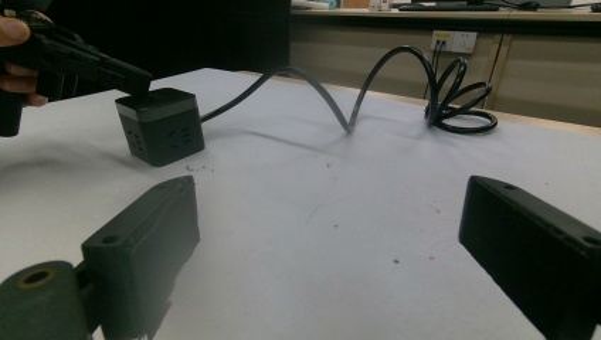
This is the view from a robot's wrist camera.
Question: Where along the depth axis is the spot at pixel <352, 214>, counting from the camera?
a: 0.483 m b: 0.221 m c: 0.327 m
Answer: b

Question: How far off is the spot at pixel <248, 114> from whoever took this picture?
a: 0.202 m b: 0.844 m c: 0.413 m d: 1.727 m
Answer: c

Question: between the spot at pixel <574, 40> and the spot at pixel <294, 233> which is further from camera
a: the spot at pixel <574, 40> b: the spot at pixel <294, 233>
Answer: a

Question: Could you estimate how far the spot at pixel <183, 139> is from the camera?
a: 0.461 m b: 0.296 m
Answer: b

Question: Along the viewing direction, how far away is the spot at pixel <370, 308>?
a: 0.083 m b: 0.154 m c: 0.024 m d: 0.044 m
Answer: b

